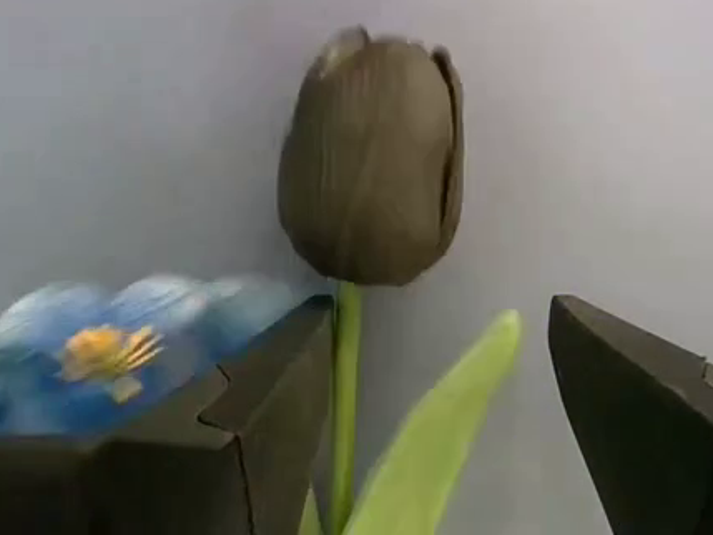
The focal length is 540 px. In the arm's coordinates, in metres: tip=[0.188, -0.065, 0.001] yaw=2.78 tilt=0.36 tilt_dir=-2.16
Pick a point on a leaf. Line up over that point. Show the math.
Leaf: pixel (447, 411)
Where the gripper would land: (444, 308)
Offset right in the image ≈ 0.000 m
Offset up in the image ≈ -0.022 m
Image right, in the arm's axes = (cos(yaw), sin(yaw)) = (cos(2.78), sin(2.78)) = (-0.935, 0.354)
Image up, in the arm's axes = (-sin(yaw), cos(yaw)) = (-0.354, -0.935)
Move = offset right * image right + offset up * image up = 0.000 * (-0.935, 0.354) + (-0.022) * (-0.354, -0.935) = (0.008, 0.021) m
Goal = tip + move = (0.188, -0.065) + (0.008, 0.021) = (0.196, -0.044) m
Distance to move = sqrt(0.008^2 + 0.021^2) = 0.022 m
Lined up already (within 0.02 m)? 0.022 >= 0.02, so no
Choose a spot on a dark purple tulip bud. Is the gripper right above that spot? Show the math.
Dark purple tulip bud: pixel (371, 153)
Where the gripper would land: (444, 308)
Offset right in the image ≈ -0.017 m
Offset up in the image ≈ 0.032 m
Image right, in the arm's axes = (cos(yaw), sin(yaw)) = (cos(2.78), sin(2.78)) = (-0.935, 0.354)
Image up, in the arm's axes = (-sin(yaw), cos(yaw)) = (-0.354, -0.935)
Move = offset right * image right + offset up * image up = -0.017 * (-0.935, 0.354) + 0.032 * (-0.354, -0.935) = (0.005, -0.036) m
Goal = tip + move = (0.188, -0.065) + (0.005, -0.036) = (0.193, -0.101) m
Distance to move = sqrt(0.005^2 + (-0.036)^2) = 0.036 m
Lined up (within 0.02 m)? 0.036 >= 0.02, so no
